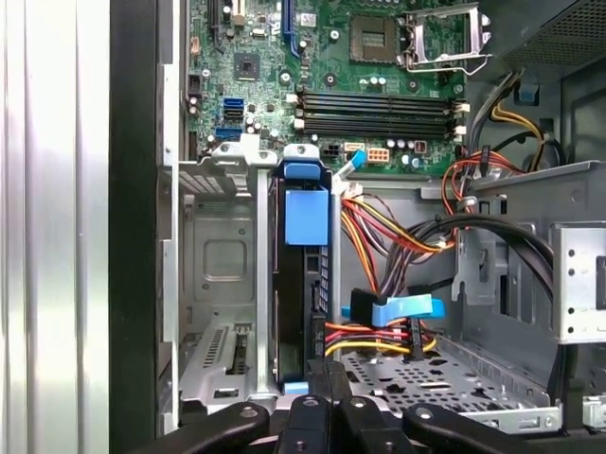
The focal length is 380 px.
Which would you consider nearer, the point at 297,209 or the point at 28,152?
the point at 297,209

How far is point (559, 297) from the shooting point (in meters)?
0.195

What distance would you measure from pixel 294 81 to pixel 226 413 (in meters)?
0.287

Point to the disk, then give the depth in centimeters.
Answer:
[300, 284], 18.6 centimeters

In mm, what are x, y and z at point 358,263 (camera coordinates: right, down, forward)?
(50, 28, 339)

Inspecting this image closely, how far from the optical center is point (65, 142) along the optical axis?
0.318m

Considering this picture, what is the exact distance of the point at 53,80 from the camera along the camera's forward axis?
0.316 metres

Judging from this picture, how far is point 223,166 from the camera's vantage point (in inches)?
7.64

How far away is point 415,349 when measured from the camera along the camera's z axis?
0.586 ft

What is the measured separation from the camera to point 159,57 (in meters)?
0.161

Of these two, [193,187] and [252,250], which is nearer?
[193,187]

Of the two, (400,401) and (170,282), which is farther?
(400,401)

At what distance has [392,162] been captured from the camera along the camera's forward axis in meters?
0.335

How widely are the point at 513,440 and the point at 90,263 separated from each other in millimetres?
329

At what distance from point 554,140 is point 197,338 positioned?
38.3 centimetres

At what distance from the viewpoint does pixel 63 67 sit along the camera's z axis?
317 millimetres

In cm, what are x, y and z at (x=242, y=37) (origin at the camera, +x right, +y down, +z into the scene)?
(-5.2, -16.7, 31.9)

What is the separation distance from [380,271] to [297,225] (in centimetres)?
17.8
